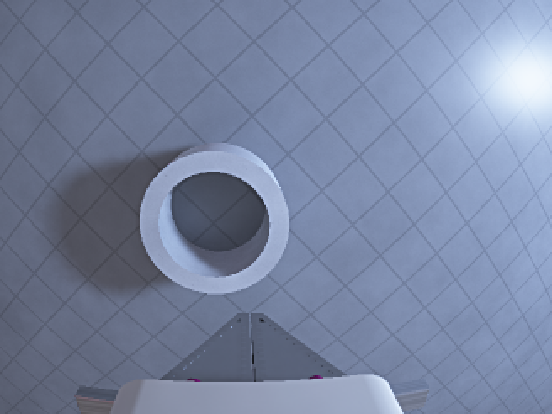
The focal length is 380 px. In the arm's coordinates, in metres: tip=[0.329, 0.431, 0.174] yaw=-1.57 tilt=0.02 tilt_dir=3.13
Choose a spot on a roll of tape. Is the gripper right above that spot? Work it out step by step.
Roll of tape: pixel (199, 260)
Where the gripper would land: (245, 213)
Gap right in the picture ≈ -0.036 m
Gap up in the picture ≈ -0.029 m
Picture right, in the arm's axes = (cos(yaw), sin(yaw)) = (cos(-1.57), sin(-1.57)) = (0.001, -1.000)
Picture up, in the arm's axes = (-sin(yaw), cos(yaw)) = (1.000, 0.001)
Move = gap right * picture right + gap up * picture up = -0.036 * (0.001, -1.000) + (-0.029) * (1.000, 0.001) = (-0.029, 0.036) m
Goal = tip + move = (0.329, 0.431) + (-0.029, 0.036) = (0.300, 0.467) m
Distance to move = sqrt((-0.029)^2 + 0.036^2) = 0.046 m
Lined up (within 0.02 m)? 0.046 >= 0.02, so no
